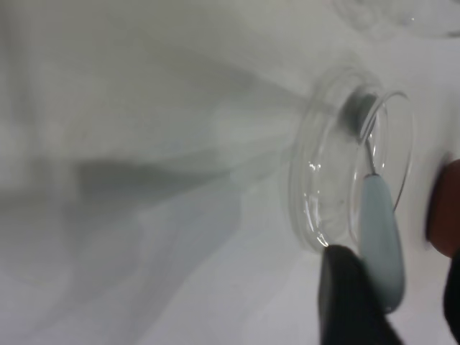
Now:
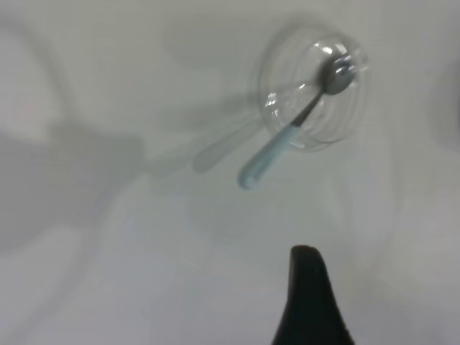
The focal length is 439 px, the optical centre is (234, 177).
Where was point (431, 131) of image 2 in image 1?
[410, 224]
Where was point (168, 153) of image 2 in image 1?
[152, 247]
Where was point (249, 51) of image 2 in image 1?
[297, 81]
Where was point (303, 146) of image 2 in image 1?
[318, 237]
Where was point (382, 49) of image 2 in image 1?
[402, 117]
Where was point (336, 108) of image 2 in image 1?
[356, 186]
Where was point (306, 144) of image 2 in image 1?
[321, 235]
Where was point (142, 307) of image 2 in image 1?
out of view
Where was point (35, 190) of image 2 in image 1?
out of view
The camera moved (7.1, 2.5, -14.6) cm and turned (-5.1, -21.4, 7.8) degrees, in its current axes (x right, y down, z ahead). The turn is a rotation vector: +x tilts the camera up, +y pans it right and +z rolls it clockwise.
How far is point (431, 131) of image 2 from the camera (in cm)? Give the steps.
In image 1: (410, 224)
Lens distortion: small
Corrected for the turn = (410, 224) rotated by (5.1, 21.4, -7.8) degrees = (649, 148)
Parallax in x = 649 − 431 = 218 px
Pixels from centre = 649 − 234 = 415 px
Depth = (focal length × move right − pixels from centre × move ahead) ÷ parallax = (439 × 7.1 − 415 × (-14.6)) ÷ 218 = (3116.9 − (-6059)) ÷ 218 = 9175.9 ÷ 218 = 42.1 cm
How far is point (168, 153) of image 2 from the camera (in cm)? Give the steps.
In image 1: (152, 247)
Lens distortion: small
Corrected for the turn = (152, 247) rotated by (5.1, 21.4, -7.8) degrees = (325, 206)
Parallax in x = 325 − 168 = 157 px
Pixels from centre = 325 − 234 = 91 px
Depth = (focal length × move right − pixels from centre × move ahead) ÷ parallax = (439 × 7.1 − 91 × (-14.6)) ÷ 157 = (3116.9 − (-1328.6)) ÷ 157 = 4445.5 ÷ 157 = 28.3 cm
